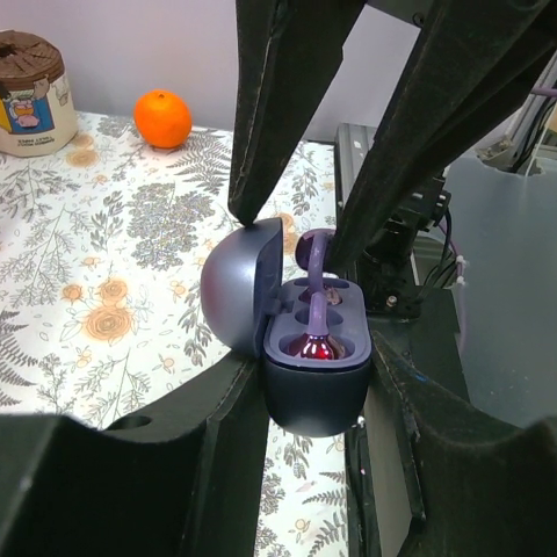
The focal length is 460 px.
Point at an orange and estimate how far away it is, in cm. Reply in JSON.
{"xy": [161, 113], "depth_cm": 60.4}
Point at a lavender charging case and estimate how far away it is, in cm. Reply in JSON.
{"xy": [254, 312], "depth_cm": 10.4}
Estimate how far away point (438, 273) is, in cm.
56.5
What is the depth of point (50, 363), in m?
0.41
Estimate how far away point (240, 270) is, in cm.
10.4
